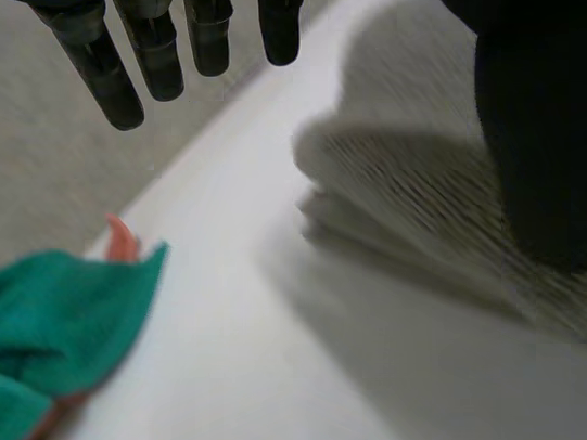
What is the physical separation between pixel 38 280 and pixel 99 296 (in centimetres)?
5.3

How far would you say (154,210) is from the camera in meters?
0.555

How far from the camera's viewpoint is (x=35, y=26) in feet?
1.815

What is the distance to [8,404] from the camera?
0.896ft

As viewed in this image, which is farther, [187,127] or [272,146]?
[187,127]

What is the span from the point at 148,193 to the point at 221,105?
17.9cm

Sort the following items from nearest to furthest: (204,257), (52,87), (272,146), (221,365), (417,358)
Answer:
(417,358)
(221,365)
(204,257)
(272,146)
(52,87)

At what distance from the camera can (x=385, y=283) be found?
213 mm

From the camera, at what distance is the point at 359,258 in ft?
0.774

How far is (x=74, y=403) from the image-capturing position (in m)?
0.337

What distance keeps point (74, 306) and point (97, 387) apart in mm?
67

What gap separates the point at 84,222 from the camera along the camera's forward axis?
65.7 cm

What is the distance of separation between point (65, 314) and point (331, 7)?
57.9cm

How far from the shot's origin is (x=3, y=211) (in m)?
0.611

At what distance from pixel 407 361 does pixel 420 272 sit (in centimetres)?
4.5

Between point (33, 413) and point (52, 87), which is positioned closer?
point (33, 413)

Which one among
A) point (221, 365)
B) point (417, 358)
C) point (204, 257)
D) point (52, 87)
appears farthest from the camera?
point (52, 87)

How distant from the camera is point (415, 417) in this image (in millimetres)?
160

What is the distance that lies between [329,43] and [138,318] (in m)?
0.388

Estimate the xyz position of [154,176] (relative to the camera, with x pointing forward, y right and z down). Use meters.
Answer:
(0.671, -0.219, -0.069)

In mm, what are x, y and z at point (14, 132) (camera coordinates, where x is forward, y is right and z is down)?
(584, -384, -120)

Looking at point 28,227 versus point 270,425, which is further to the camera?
point 28,227

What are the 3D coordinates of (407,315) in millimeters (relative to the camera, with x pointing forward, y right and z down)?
(193, 52, 44)
